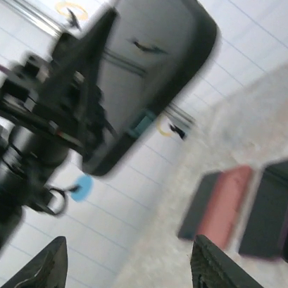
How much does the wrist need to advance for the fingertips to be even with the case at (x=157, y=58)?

Ignoring sideways offset, the case at (x=157, y=58) is ahead of the fingertips along the approach axis by 1.3 inches.

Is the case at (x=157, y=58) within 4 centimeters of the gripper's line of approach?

No.

